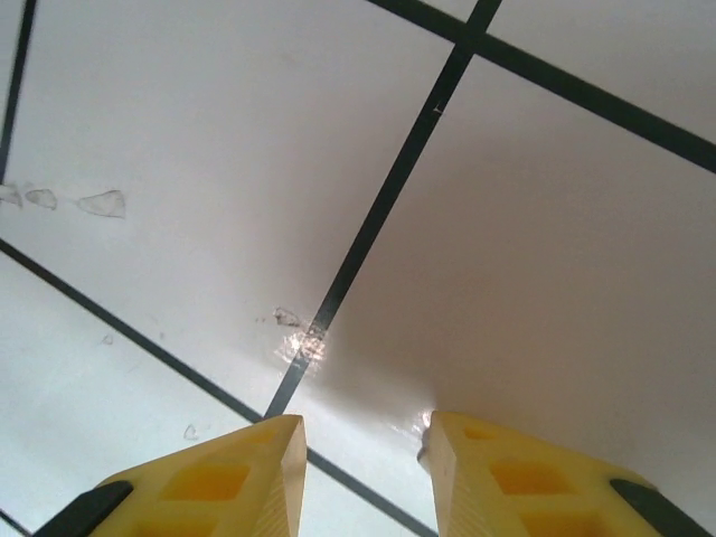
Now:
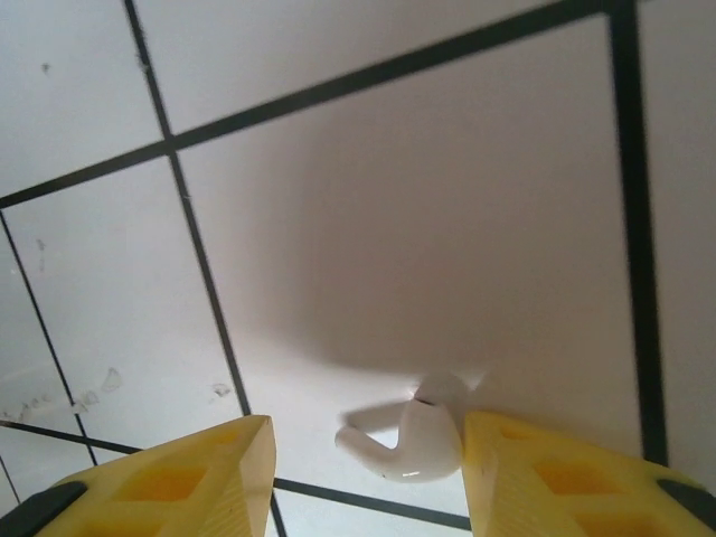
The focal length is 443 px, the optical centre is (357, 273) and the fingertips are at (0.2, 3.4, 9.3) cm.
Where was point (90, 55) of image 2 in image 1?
out of view
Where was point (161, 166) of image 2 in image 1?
[441, 50]
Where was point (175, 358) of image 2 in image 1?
[242, 249]
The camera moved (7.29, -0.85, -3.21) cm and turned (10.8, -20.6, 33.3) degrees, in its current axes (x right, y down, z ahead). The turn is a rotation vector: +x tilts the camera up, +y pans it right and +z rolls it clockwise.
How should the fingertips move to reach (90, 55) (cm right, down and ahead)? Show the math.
In image 1: out of view, so can't triangulate
Depth by eye ≈ 11.7 cm
Right of the camera ≈ -7.2 cm
Down from the camera ≈ -5.8 cm
Offset = (right, down, depth) − fingertips = (-7.2, -5.8, 11.7) − (0.2, 3.4, 9.3) = (-7.4, -9.2, 2.4) cm
Is that point where the fingertips would close? no
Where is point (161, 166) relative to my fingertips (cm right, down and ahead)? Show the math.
In image 1: (441, 50)
Lens distortion: small
Corrected for the turn = (441, 50) rotated by (-10.8, 20.6, -33.3) degrees = (479, 76)
Shift in x = 479 − 161 = 318 px
Pixels from centre = 479 − 357 = 122 px
Depth = (focal length × move right − pixels from centre × move ahead) / shift = (443 × 7.29 − 122 × (-3.21)) / 318 = (3229.47 − (-391.62)) / 318 = 3621.09 / 318 = 11.4 cm
Right of the camera = (x − centre x) × depth / focal length = (161 − 357) × 11.4 / 443 = -5.0 cm
Down from the camera = (y − centre y) × depth / focal length = (166 − 273) × 11.4 / 443 = -2.8 cm
Offset = (right, down, depth) − fingertips = (-5.0, -2.8, 11.4) − (0.2, 3.4, 9.3) = (-5.2, -6.2, 2.1) cm
Is that point where the fingertips would close? no
